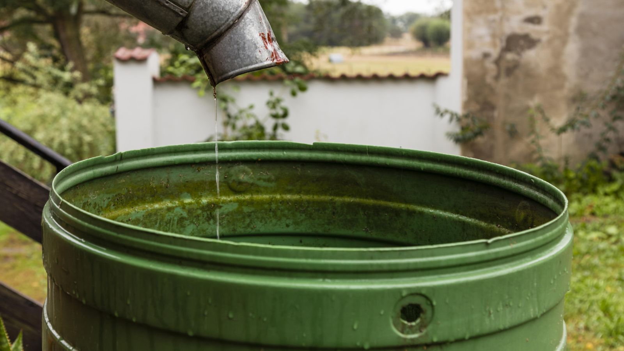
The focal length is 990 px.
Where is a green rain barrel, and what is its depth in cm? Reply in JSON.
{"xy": [301, 250], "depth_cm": 103.0}
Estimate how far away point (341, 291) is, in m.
1.03
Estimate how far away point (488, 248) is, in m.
1.05
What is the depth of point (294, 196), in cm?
132.4
